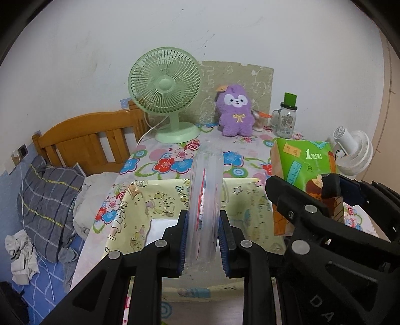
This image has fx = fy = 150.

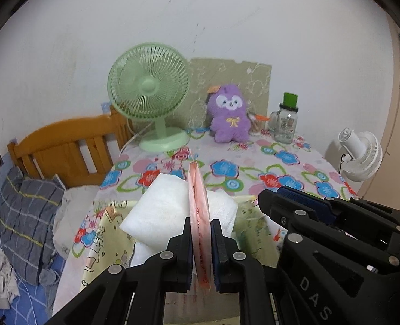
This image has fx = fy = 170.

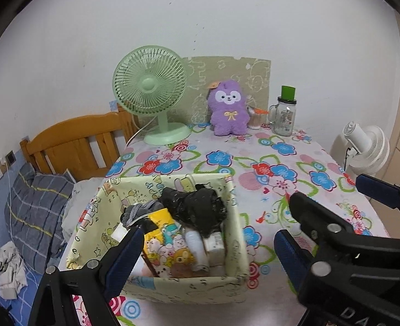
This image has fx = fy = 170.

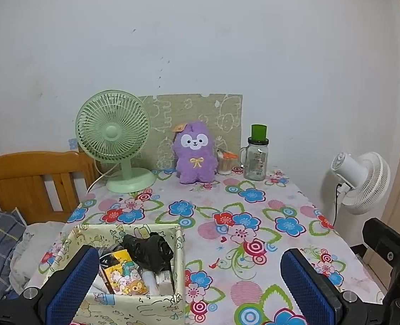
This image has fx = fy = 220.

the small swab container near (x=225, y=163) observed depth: 779 mm
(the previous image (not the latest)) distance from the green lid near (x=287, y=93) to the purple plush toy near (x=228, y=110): 224 mm
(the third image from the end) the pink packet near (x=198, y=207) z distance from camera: 101 mm
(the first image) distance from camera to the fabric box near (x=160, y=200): 235 mm
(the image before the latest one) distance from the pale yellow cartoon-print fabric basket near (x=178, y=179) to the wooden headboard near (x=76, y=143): 781 mm
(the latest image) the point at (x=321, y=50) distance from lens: 733 mm
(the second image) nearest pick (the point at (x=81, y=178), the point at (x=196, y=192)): The point at (x=196, y=192)
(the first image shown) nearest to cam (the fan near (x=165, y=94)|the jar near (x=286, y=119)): The fan
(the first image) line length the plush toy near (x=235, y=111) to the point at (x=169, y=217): 440 mm
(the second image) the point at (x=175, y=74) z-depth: 376 mm
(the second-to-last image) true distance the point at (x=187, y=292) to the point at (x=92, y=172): 904 mm
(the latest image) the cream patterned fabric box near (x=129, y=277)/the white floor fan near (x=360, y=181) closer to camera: The cream patterned fabric box
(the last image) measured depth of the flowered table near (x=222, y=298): 312 mm
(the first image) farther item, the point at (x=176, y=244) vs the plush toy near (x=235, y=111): The plush toy near (x=235, y=111)
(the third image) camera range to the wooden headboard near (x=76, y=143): 709 mm
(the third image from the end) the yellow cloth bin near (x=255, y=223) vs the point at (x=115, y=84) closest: The yellow cloth bin near (x=255, y=223)
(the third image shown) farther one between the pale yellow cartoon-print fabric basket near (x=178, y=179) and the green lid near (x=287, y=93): The green lid
